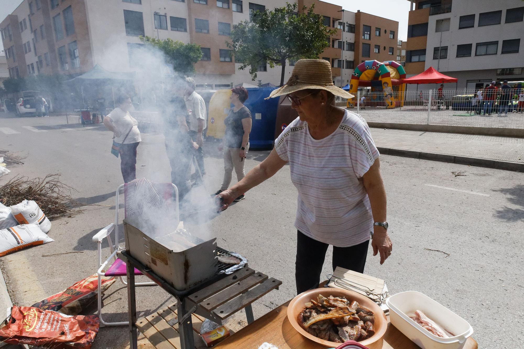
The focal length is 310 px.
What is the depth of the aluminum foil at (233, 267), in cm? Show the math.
Edges: (236, 252), (227, 274)
Actual span ≈ 13.7 cm
Apparent span = √((236 − 227)² + (274 − 252)²) = 24 px
Depth = focal length × actual span ÷ apparent span = 310 × 13.7 ÷ 24 = 177.0 cm
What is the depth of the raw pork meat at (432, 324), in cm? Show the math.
Edges: (407, 314), (453, 335)
Actual span ≈ 21.6 cm
Apparent span = √((453 − 407)² + (335 − 314)²) = 51 px
Depth = focal length × actual span ÷ apparent span = 310 × 21.6 ÷ 51 = 131.3 cm
